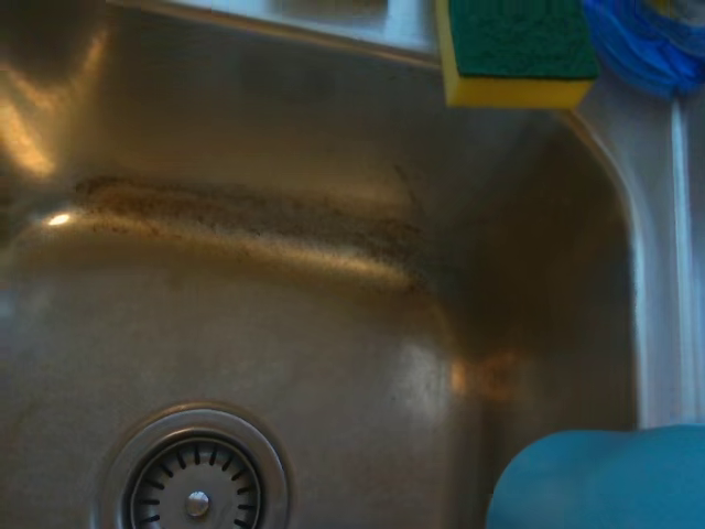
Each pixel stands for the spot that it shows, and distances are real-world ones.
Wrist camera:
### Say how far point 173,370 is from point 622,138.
Approx. 11.7 inches.

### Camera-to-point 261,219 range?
Approx. 17.6 inches.

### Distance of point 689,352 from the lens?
Approx. 10.6 inches.

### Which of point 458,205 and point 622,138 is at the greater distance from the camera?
Point 458,205.

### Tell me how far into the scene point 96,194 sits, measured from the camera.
Approx. 17.2 inches.

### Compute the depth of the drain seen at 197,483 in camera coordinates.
Approx. 16.2 inches.

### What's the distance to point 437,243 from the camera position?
Approx. 17.0 inches.

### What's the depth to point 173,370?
Approx. 16.8 inches.

